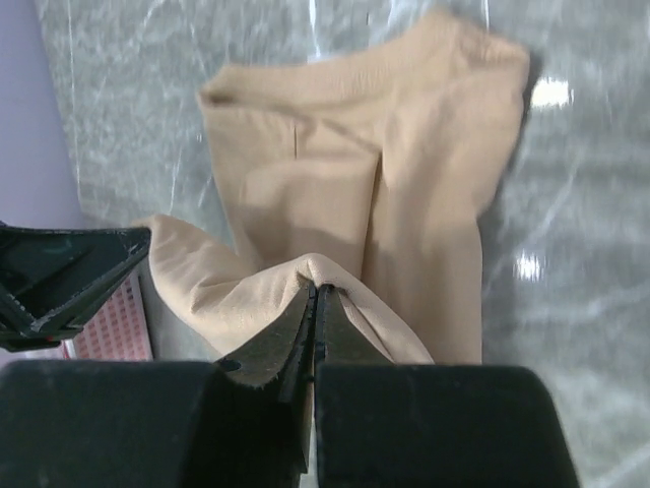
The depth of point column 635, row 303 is 18.6 centimetres.
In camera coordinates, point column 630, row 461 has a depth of 20.6 centimetres.
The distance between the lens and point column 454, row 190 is 21.8 centimetres.
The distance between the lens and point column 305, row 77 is 26.8 centimetres.
